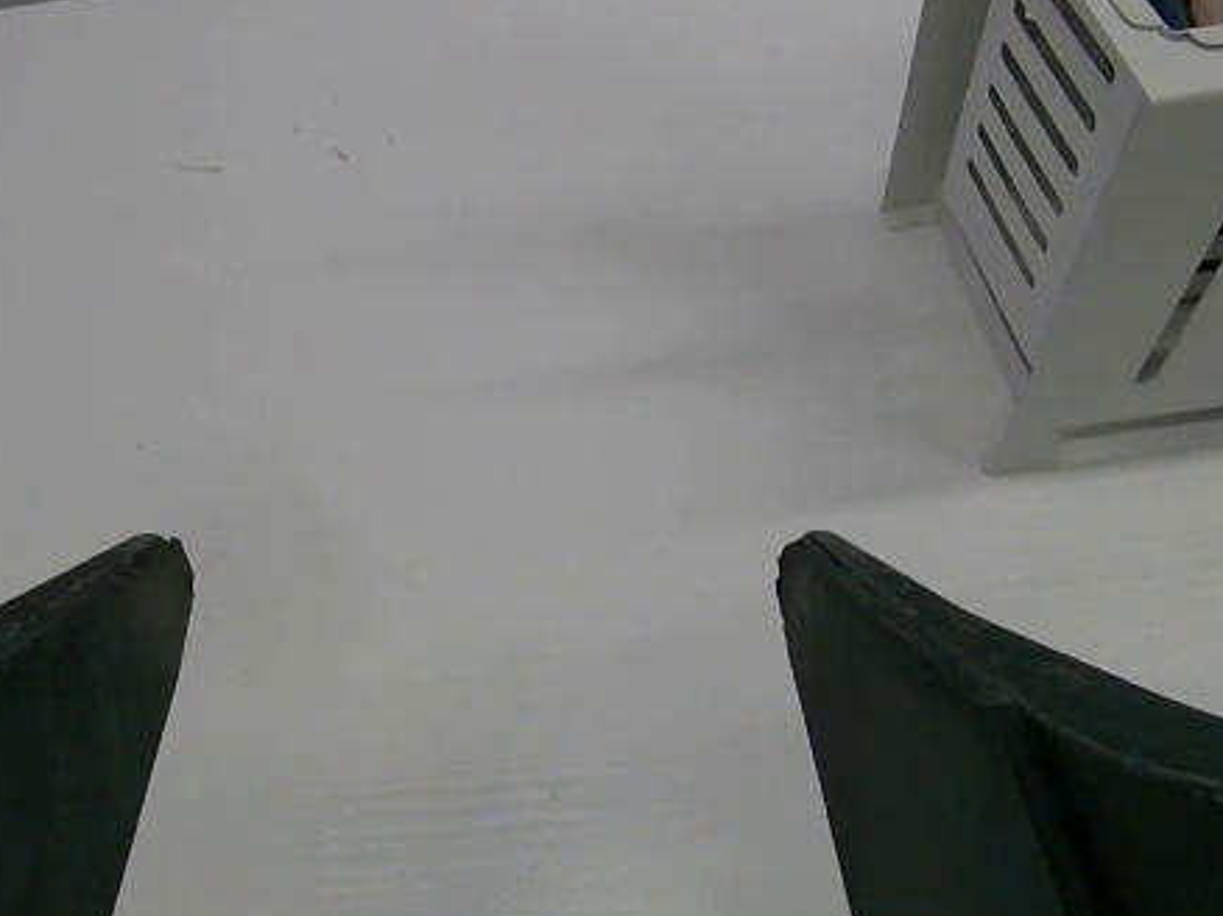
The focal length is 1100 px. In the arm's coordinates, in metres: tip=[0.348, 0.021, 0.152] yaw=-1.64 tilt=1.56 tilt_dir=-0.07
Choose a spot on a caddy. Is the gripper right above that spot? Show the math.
Caddy: at (1188, 224)
Spot straight below the gripper: (572, 868)
Error right in the image ≈ 0.144 m
Error up in the image ≈ 0.097 m
Image right, in the arm's axes = (cos(yaw), sin(yaw)) = (cos(-1.64), sin(-1.64)) = (-0.069, -0.998)
Image up, in the arm's axes = (-sin(yaw), cos(yaw)) = (0.998, -0.069)
Move = error right × image right + error up × image up = 0.144 × (-0.069, -0.998) + 0.097 × (0.998, -0.069) = (0.087, -0.150) m
Goal = tip + move = (0.348, 0.021) + (0.087, -0.150) = (0.435, -0.129) m
Distance to move = √(0.087² + (-0.150)²) = 0.173 m
Lined up (within 0.02 m)? 0.173 ≥ 0.02, so no
